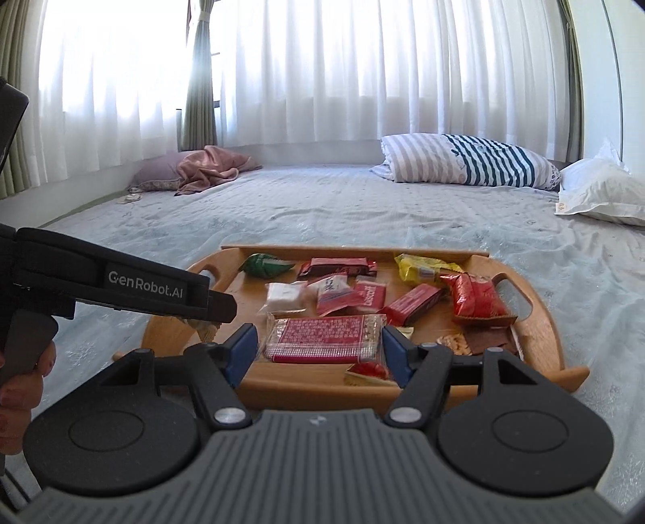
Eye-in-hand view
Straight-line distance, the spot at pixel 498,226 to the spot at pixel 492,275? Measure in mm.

About 347 millimetres

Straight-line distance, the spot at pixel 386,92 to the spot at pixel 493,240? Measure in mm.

About 1345 millimetres

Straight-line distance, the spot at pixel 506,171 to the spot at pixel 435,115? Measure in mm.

About 553 millimetres

